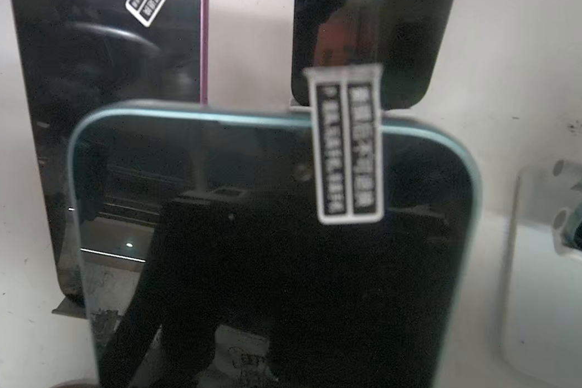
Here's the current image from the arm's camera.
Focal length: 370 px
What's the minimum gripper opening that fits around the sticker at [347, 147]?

approximately 1 cm

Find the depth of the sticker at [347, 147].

approximately 6 cm

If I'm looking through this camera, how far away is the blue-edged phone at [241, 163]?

approximately 7 cm

